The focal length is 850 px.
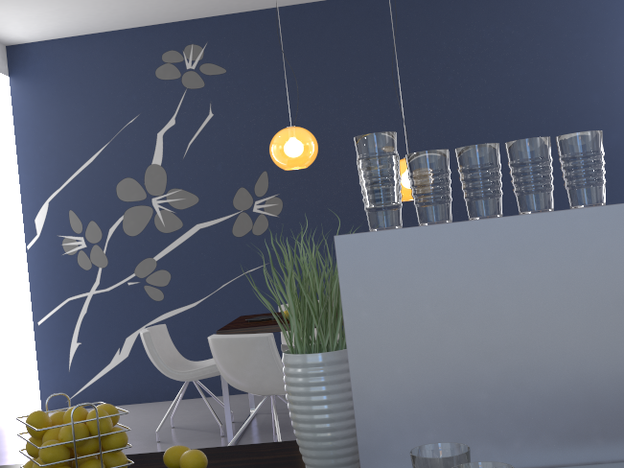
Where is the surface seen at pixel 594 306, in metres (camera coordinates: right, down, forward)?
(0.44, 0.11, 1.34)

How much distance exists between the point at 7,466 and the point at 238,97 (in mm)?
6116

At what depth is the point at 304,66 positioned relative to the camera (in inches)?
306

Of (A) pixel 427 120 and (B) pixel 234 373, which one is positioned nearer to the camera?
(B) pixel 234 373

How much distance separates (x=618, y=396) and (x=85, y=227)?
705 cm

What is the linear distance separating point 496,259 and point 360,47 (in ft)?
21.7

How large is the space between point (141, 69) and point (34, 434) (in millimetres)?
6533

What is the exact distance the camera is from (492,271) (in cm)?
135

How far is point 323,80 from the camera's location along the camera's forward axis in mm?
7760

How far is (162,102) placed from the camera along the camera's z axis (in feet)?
25.8

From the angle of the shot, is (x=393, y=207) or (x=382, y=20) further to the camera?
(x=382, y=20)

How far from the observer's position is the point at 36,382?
822 centimetres

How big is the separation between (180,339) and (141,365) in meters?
0.45

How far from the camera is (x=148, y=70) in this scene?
25.8 ft

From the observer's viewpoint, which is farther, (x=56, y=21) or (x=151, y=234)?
(x=151, y=234)

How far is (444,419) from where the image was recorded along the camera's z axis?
4.44 feet

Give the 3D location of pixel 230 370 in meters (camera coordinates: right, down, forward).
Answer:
(-0.49, 0.82, 5.13)

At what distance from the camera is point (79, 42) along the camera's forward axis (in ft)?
25.9

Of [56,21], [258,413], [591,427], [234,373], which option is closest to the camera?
[591,427]

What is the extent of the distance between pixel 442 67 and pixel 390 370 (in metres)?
6.65

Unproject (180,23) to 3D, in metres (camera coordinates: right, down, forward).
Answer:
(-1.23, -1.97, 7.84)

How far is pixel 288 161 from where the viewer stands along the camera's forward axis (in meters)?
6.11

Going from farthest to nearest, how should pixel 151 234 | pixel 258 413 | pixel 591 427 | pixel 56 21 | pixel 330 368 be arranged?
1. pixel 151 234
2. pixel 56 21
3. pixel 258 413
4. pixel 330 368
5. pixel 591 427
